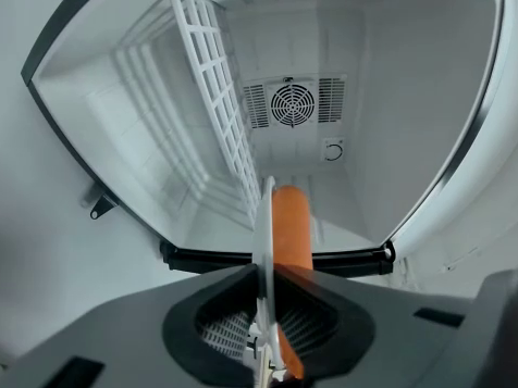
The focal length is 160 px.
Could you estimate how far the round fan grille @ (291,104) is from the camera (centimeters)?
That's 31.0 cm.

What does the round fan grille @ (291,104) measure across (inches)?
That'd be about 3.5 in.

